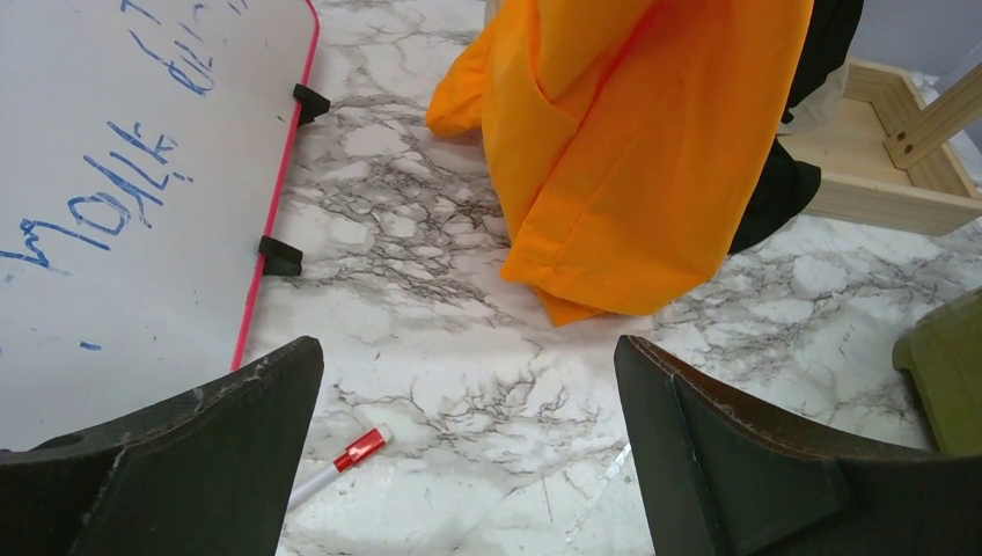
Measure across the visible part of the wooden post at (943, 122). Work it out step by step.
Actual span ≈ 4.5 cm
Edges: (929, 104), (953, 134)
Apparent span = √((953 − 929)² + (134 − 104)²) = 38 px
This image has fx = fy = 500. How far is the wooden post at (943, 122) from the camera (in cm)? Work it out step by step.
Depth = focal length × actual span ÷ apparent span = 500 × 4.5 ÷ 38 = 59.2 cm
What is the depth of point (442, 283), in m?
0.411
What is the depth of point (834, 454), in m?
0.062
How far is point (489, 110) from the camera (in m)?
0.315
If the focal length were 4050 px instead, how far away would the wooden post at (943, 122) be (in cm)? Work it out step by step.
Depth = focal length × actual span ÷ apparent span = 4050 × 4.5 ÷ 38 = 479.6 cm
